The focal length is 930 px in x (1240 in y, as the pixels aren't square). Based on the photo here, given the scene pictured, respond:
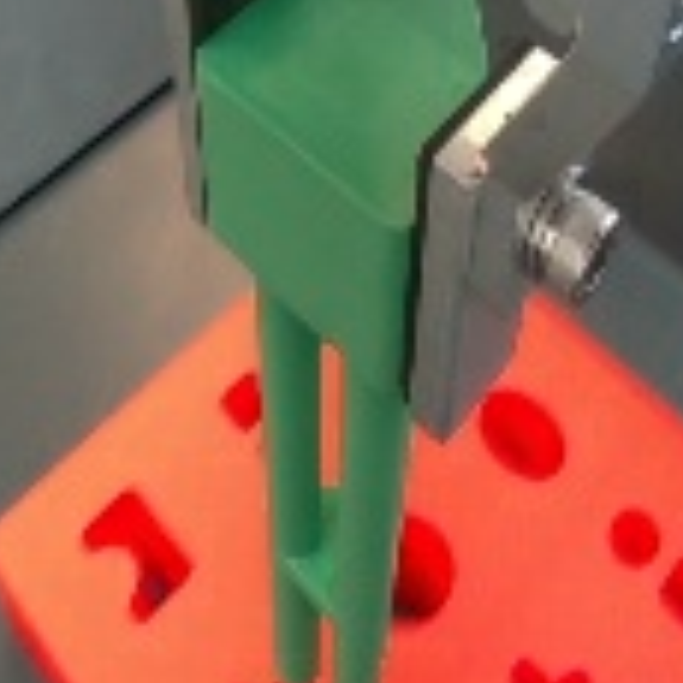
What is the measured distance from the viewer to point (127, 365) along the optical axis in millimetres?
452

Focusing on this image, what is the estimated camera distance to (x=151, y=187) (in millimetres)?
517

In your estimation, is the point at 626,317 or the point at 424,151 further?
the point at 626,317

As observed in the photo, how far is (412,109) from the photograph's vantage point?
0.419 feet

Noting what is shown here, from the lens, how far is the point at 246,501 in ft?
1.16

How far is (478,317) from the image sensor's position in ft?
0.40

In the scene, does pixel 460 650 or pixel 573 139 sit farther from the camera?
pixel 460 650

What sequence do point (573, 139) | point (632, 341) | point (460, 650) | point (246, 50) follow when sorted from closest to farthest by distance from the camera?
1. point (573, 139)
2. point (246, 50)
3. point (460, 650)
4. point (632, 341)

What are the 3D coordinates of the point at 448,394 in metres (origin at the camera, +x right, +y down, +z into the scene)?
(0.015, 0.006, 0.128)

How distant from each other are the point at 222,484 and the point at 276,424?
0.19 m

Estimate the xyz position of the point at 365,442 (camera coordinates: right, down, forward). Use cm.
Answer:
(0.4, 1.3, 15.5)

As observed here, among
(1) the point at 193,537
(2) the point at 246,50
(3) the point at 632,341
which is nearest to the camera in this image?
(2) the point at 246,50

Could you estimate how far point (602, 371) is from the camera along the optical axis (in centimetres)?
38.8

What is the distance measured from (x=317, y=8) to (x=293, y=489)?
0.08 m

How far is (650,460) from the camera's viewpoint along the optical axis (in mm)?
366

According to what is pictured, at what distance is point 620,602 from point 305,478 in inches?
7.47

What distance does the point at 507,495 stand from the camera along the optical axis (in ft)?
1.17

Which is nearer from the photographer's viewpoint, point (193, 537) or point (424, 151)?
point (424, 151)

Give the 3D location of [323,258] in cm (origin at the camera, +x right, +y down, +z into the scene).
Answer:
(-0.3, -0.8, 13.0)

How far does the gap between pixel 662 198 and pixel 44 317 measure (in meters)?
0.31

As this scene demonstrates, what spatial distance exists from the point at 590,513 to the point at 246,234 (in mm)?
246

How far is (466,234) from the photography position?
4.41 inches

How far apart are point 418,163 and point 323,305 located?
0.03 meters
